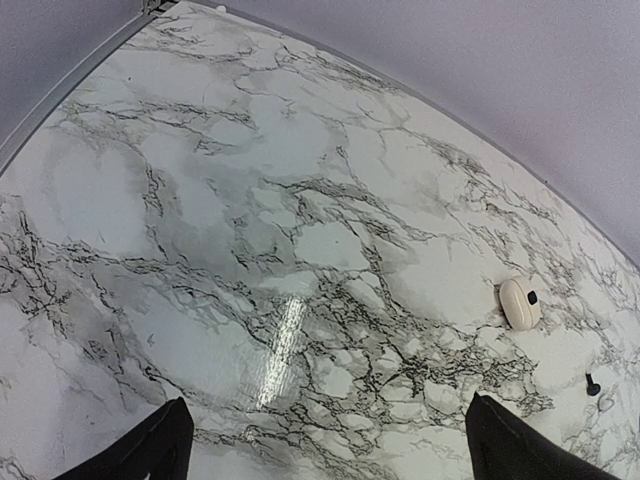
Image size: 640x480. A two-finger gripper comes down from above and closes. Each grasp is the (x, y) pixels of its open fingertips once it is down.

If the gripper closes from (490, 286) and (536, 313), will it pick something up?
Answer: Yes

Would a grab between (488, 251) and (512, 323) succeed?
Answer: No

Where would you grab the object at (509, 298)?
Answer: [[504, 270], [525, 341]]

